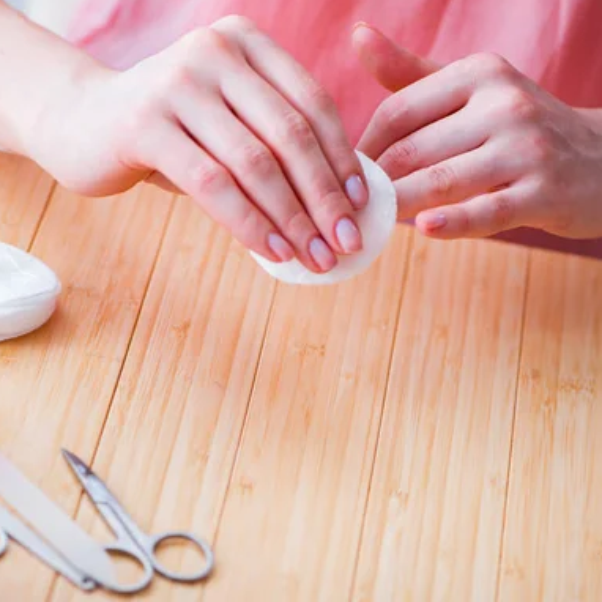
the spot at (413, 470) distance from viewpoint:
33.5 inches.
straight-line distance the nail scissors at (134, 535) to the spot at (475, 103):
12.1 inches.
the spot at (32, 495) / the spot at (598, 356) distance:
12.2 inches.
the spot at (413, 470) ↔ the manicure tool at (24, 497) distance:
7.3 inches.
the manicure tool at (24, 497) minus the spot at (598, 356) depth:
-5.0 inches.
